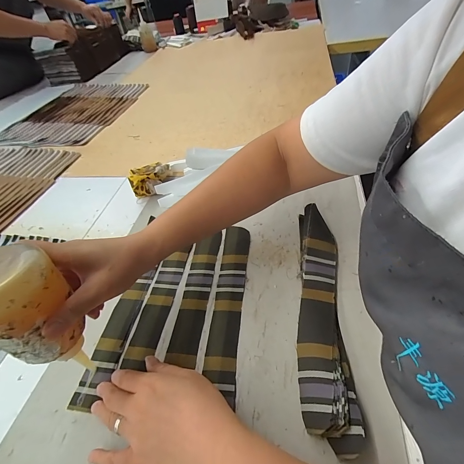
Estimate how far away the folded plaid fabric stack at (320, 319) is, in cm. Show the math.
Endpoints: (306, 205), (346, 461)
True size ≈ 28.9 cm
Size in pixels = √((346 - 306)² + (461 - 205)²) = 259 px
Focal length ≈ 260 px
Distance = focal length · true size / size in pixels = 260 · 28.9 / 259 = 29.0 cm
